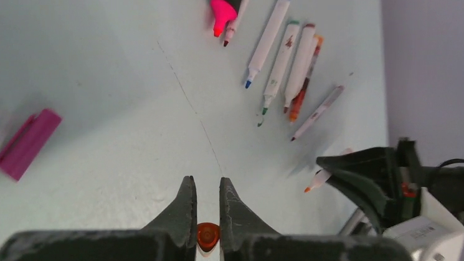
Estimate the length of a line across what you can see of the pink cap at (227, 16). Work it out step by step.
Physical span: about 1.9 cm
Edges: (215, 18), (237, 16)
Span in the image = sqrt((237 - 215)^2 + (18 - 16)^2) = 22 px
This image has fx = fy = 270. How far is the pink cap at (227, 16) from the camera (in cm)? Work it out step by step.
Depth = focal length * physical span / span in the image = 270 * 1.9 / 22 = 23.3 cm
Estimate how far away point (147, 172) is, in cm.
20.2
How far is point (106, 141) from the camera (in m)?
0.18
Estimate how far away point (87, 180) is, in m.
0.17
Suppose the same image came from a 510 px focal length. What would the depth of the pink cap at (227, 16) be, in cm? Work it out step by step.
Depth = focal length * physical span / span in the image = 510 * 1.9 / 22 = 44.0 cm
